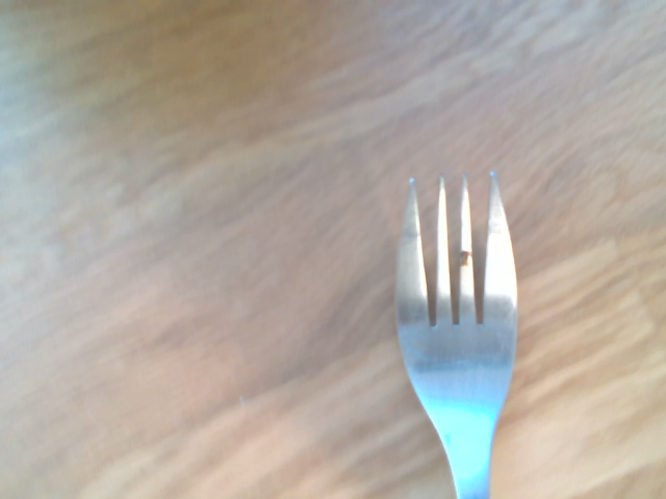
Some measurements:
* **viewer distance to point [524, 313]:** 15.4 centimeters
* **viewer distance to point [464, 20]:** 16.3 centimeters
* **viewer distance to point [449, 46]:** 16.2 centimeters
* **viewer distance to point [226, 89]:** 16.2 centimeters
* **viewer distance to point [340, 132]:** 16.0 centimeters
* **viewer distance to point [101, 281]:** 15.6 centimeters
